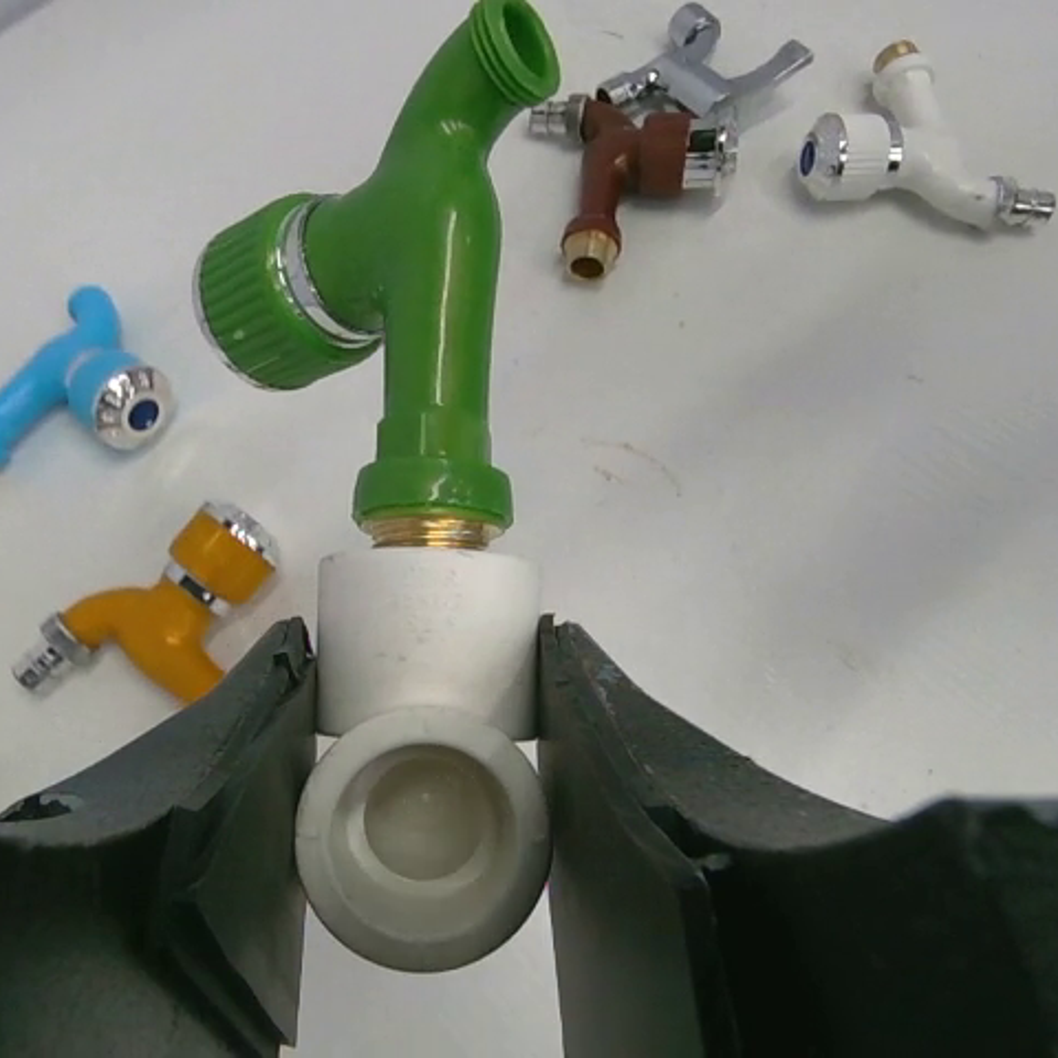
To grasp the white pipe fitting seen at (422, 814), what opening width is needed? About 2.8 cm
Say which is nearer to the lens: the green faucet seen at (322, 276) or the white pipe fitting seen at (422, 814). The white pipe fitting
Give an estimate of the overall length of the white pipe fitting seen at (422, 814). About 5.8 cm
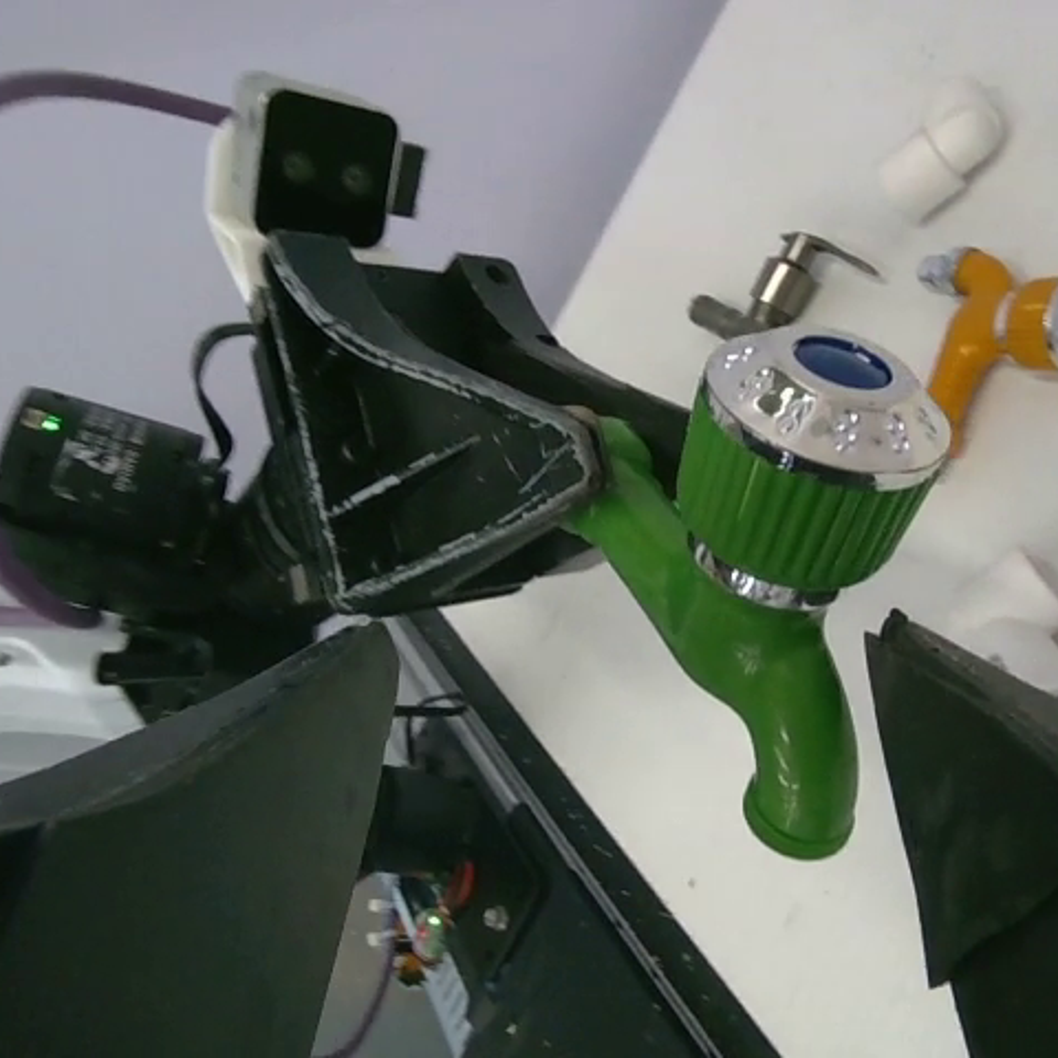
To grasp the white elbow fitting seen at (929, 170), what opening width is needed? About 3.2 cm
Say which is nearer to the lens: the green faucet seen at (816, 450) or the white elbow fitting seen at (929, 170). The green faucet
